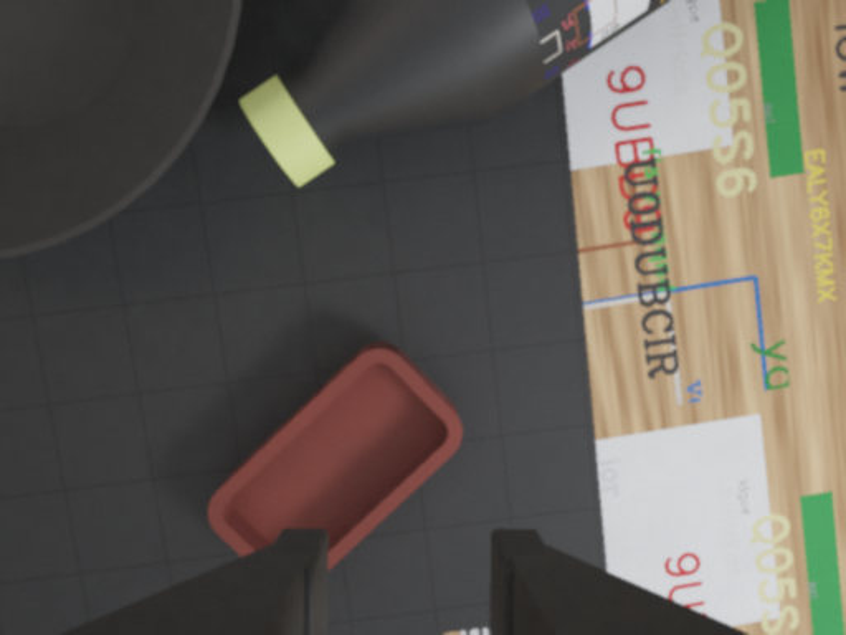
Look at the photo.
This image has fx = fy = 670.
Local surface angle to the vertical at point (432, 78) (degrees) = 49°
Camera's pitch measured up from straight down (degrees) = 7°
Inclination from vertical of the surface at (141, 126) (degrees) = 49°
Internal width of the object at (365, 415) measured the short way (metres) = 0.037m
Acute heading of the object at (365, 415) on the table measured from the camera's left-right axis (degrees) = 44°
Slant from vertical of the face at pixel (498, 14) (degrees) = 68°
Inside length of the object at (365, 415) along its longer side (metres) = 0.078m
